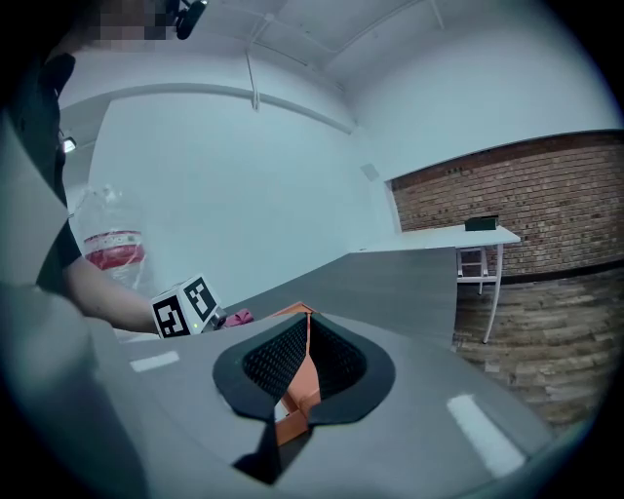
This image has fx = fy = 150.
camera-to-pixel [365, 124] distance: 57.3 inches
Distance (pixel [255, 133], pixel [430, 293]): 47.6 inches
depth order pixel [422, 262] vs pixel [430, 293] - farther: Pixel [422, 262]
